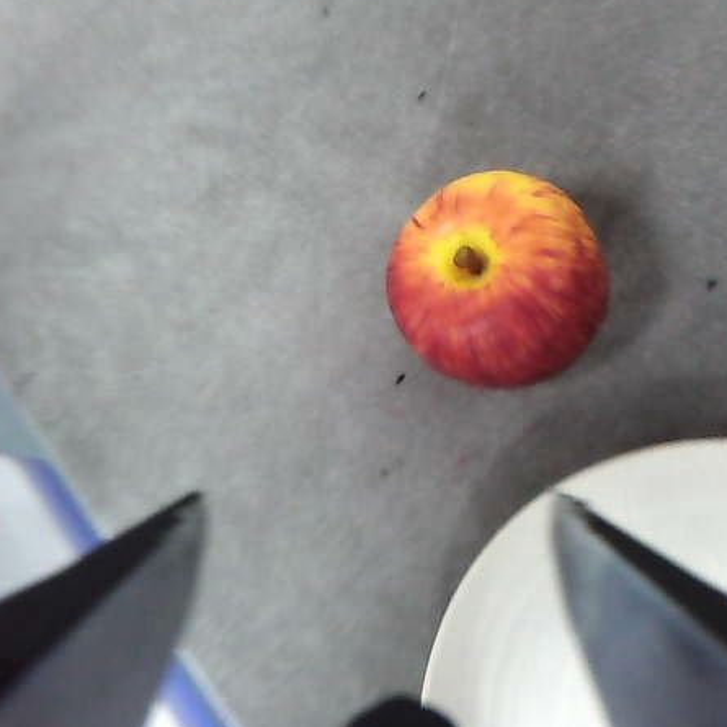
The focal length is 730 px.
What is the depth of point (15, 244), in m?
0.405
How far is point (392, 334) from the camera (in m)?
0.304
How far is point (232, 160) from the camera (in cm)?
35.3
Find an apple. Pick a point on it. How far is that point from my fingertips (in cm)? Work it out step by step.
Where the fingertips would meet: at (391, 510), depth ≈ 13.4 cm
Apple: at (499, 280), depth ≈ 22.2 cm
Forward = object depth - fingertip depth = 22.2 - 13.4 = 8.8 cm
Right of the fingertips ≈ 3.2 cm
Down from the fingertips ≈ -5.3 cm
Straight-line distance = √(forward² + right² + down²) = √(8.8² + 3.2² + (-5.3)²) = 10.8 cm
